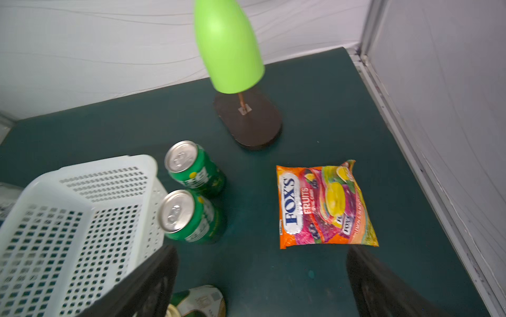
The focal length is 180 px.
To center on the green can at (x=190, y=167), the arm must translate left.
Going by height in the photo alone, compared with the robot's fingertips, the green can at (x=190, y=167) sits higher.
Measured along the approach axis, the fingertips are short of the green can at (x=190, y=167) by 0.184 m.
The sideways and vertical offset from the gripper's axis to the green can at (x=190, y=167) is 0.109 m to the left and 0.056 m down.
